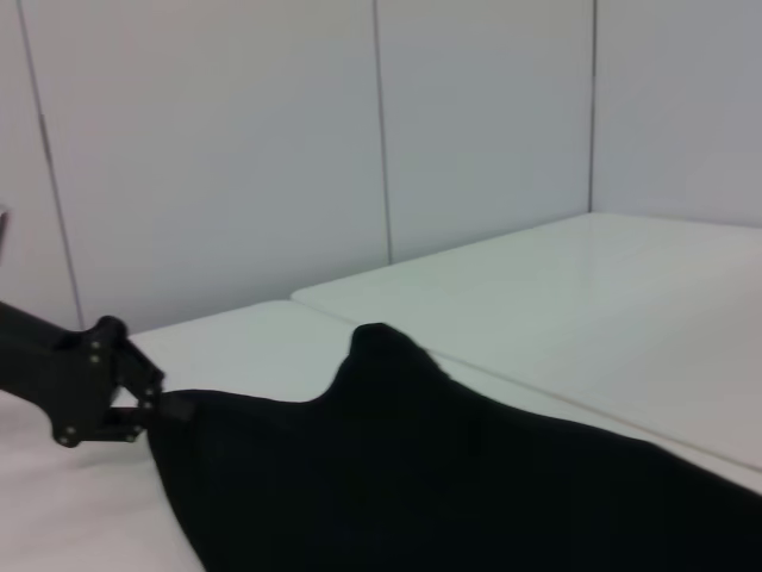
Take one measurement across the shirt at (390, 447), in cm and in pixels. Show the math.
Real span ≈ 32.0 cm
Endpoints: (150, 447), (660, 447)
Span in the image = 660 - 150 = 510 px
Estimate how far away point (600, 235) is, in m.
1.015
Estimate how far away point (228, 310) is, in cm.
83.2
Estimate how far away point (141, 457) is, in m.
0.478
